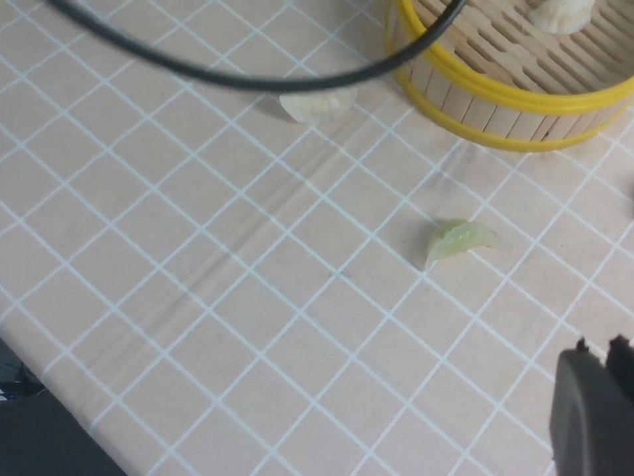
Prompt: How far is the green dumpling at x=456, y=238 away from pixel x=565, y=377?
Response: Roughly 332 millimeters in a straight line.

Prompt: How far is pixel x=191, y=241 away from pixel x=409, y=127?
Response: Roughly 196 millimeters in a straight line.

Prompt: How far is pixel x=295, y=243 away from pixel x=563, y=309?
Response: Roughly 203 millimeters in a straight line.

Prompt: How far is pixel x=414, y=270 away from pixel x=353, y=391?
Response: Roughly 99 millimeters in a straight line.

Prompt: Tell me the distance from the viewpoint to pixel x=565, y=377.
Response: 96 millimeters.

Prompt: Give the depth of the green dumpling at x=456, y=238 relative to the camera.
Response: That's 422 millimeters.

